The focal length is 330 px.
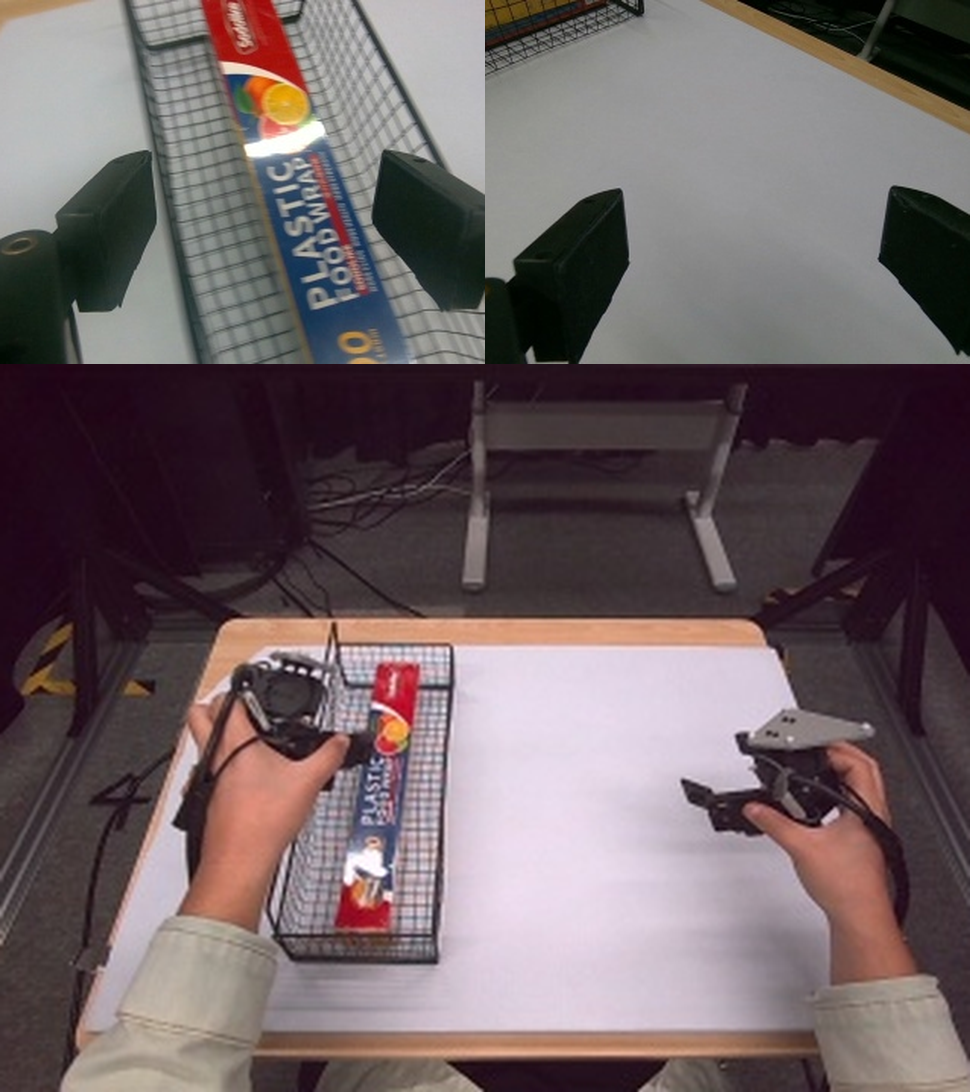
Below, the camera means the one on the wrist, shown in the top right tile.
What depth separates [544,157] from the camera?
23.6 centimetres

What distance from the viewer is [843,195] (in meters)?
0.250

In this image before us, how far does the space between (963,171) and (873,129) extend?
82 millimetres

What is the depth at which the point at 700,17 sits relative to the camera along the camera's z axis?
0.378 m

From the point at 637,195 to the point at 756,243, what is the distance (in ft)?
0.289

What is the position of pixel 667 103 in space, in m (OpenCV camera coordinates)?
(-0.052, -0.068, 0.286)

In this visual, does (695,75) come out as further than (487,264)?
Yes

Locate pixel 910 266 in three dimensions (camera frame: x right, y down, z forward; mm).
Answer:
(48, 22, 86)

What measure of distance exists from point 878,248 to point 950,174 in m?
0.113

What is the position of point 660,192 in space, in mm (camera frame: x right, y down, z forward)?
(-47, 7, 231)

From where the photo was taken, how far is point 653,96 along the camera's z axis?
0.290 metres

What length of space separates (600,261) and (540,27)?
342mm

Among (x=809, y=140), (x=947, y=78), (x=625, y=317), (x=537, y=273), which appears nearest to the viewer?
(x=537, y=273)

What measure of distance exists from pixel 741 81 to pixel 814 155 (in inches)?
4.17

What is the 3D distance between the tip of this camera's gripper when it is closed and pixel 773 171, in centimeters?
14.6

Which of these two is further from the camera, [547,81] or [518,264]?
[547,81]

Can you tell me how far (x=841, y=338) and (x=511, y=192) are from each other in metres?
0.226

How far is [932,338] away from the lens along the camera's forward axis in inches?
7.65

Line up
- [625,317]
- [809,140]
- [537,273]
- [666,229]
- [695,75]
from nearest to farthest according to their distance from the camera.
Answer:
[537,273]
[625,317]
[666,229]
[809,140]
[695,75]

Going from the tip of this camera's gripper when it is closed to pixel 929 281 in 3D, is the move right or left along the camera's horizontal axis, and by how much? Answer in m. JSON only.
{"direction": "right", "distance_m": 0.040}

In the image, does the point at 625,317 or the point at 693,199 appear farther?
the point at 693,199

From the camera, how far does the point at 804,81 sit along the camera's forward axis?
12.96 inches

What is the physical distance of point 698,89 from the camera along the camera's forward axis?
30.3 cm

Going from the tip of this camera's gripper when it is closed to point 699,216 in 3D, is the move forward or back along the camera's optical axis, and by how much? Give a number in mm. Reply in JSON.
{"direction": "forward", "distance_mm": 111}

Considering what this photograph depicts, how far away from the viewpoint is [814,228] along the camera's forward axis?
22.9cm

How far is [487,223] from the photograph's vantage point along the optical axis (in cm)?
20.1

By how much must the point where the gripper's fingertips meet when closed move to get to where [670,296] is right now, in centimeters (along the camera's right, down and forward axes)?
(-4.1, 6.0, 7.7)
